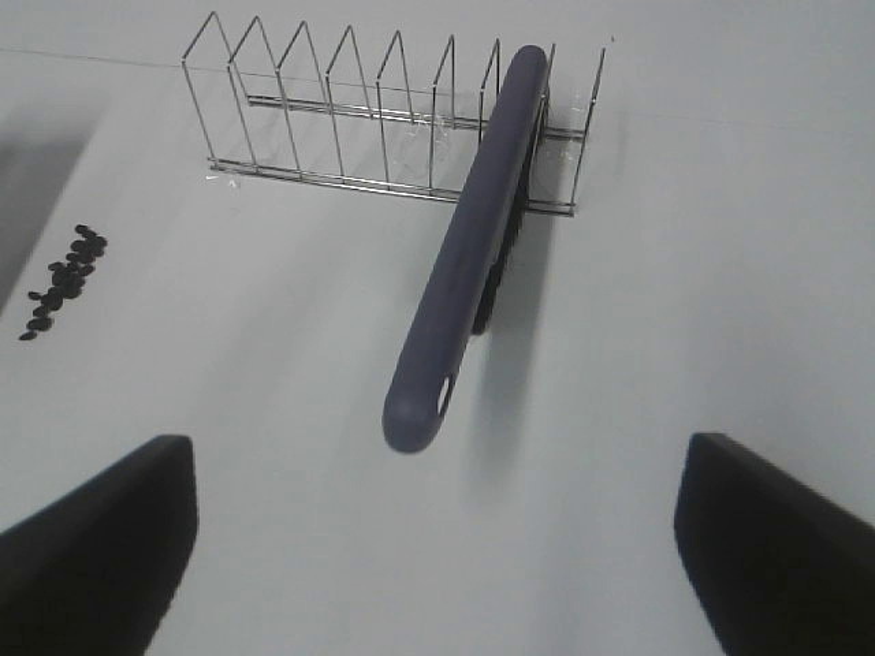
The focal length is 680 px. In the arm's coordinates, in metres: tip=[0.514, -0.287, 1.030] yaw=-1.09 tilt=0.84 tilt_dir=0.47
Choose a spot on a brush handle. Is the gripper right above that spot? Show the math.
Brush handle: pixel (472, 261)
Going straight down, the gripper lands at: (417, 601)
Gap right in the image ≈ 0.028 m
Gap up in the image ≈ 0.161 m
Image right, in the arm's axes = (cos(yaw), sin(yaw)) = (cos(-1.09), sin(-1.09)) = (0.462, -0.887)
Image up, in the arm's axes = (-sin(yaw), cos(yaw)) = (0.887, 0.462)
Move = gap right * image right + gap up * image up = 0.028 * (0.462, -0.887) + 0.161 * (0.887, 0.462) = (0.156, 0.050) m
Target = tip + move = (0.514, -0.287) + (0.156, 0.050) = (0.670, -0.237) m
Distance to move = sqrt(0.156^2 + 0.050^2) = 0.164 m
Lined up (within 0.02 m)? 0.164 >= 0.02, so no
